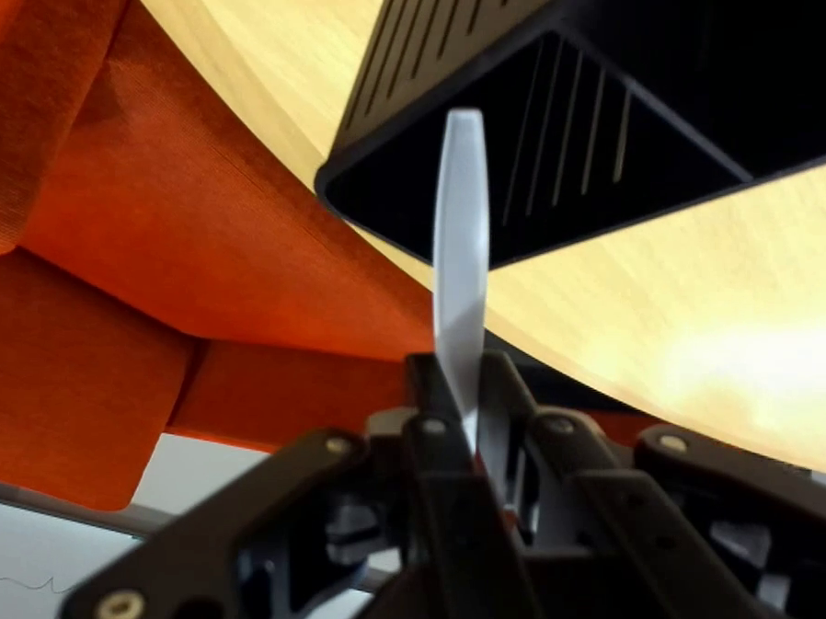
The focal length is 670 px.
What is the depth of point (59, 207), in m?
0.814
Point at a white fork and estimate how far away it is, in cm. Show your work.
Location: (461, 231)
Edge pixels: (433, 277), (487, 279)
Apparent size = sqrt((487 - 433)^2 + (279 - 277)^2) = 54 px
True size: about 1.2 cm
Depth = focal length * true size / apparent size = 670 * 1.2 / 54 = 14.9 cm
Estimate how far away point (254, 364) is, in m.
1.242
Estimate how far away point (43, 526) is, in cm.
202.7
